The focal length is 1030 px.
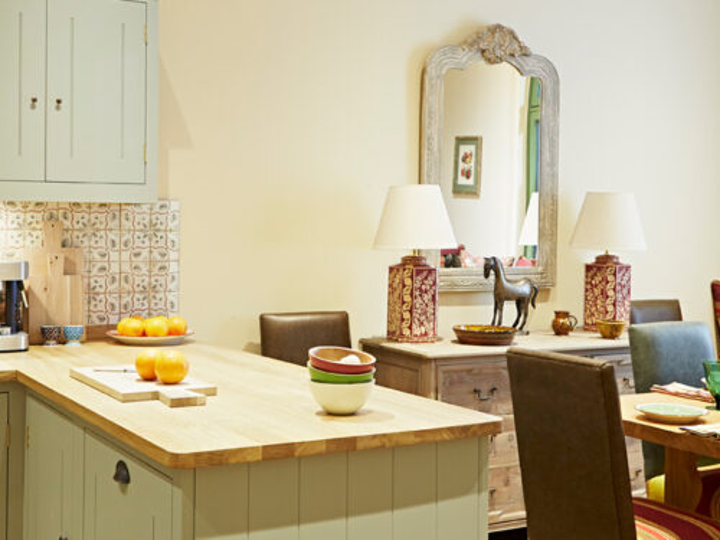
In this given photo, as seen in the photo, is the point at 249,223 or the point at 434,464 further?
the point at 249,223

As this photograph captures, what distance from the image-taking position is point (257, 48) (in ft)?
13.5

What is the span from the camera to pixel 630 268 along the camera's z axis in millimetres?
4763

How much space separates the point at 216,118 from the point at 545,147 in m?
1.59

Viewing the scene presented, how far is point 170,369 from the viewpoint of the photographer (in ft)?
8.20

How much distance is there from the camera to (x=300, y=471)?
199cm

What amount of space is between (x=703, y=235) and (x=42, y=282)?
11.2 ft

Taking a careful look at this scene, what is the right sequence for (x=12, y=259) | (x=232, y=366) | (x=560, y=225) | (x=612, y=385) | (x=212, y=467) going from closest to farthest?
(x=212, y=467), (x=612, y=385), (x=232, y=366), (x=12, y=259), (x=560, y=225)

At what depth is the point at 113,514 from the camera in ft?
7.31

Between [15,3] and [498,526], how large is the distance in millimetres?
2624

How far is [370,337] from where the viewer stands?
14.4 feet

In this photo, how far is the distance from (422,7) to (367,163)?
2.40 ft

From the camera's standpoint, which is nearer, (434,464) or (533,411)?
(434,464)

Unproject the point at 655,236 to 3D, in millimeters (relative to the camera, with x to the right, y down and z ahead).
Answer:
(1481, -166, 5273)

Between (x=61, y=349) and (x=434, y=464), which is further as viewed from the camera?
(x=61, y=349)

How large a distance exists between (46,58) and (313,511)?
76.9 inches

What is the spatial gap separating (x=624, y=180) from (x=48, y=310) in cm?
289

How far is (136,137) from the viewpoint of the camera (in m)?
3.45

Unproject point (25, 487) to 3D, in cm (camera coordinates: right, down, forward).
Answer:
(-100, 65, 303)

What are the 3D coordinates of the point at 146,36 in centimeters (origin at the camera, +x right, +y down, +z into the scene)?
(-72, -79, 345)

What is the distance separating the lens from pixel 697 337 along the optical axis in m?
3.66

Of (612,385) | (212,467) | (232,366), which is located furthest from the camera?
(232,366)

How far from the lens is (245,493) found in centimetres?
192
